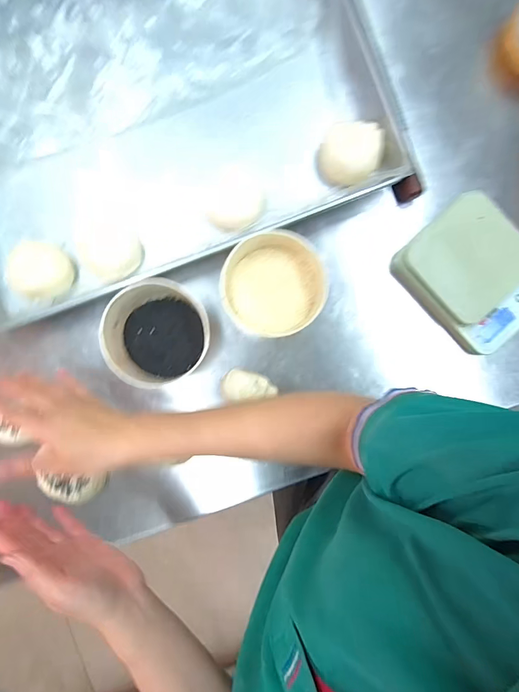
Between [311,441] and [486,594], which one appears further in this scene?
[311,441]

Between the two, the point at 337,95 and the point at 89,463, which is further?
the point at 337,95

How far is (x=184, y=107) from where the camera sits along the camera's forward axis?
0.52 metres

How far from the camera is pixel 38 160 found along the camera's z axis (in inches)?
20.28

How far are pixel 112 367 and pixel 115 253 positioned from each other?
16.7cm

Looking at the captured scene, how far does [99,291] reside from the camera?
1.599 feet

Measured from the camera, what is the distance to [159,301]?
0.51m

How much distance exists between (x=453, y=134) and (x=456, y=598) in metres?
0.62

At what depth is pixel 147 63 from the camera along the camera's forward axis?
0.51 m

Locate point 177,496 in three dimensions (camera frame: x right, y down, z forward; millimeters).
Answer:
(-118, 219, 510)

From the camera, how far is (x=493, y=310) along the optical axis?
0.51 metres

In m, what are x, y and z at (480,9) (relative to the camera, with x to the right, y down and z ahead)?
(0.327, -0.496, 0.559)

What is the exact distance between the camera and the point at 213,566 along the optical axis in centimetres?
134.5

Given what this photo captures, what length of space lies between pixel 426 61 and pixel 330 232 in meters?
0.30

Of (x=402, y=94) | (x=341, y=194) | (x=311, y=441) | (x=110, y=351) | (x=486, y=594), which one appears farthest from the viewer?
(x=402, y=94)

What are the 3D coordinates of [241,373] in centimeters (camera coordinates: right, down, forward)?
(-2.4, 3.9, 48.7)

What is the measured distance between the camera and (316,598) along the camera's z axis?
228 mm

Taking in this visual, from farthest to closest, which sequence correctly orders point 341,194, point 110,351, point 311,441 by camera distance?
1. point 341,194
2. point 110,351
3. point 311,441

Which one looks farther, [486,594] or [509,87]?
[509,87]

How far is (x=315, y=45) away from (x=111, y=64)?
27.9 cm

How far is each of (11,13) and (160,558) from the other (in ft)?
4.88

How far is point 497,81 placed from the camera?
21.41 inches

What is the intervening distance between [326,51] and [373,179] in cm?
19.2
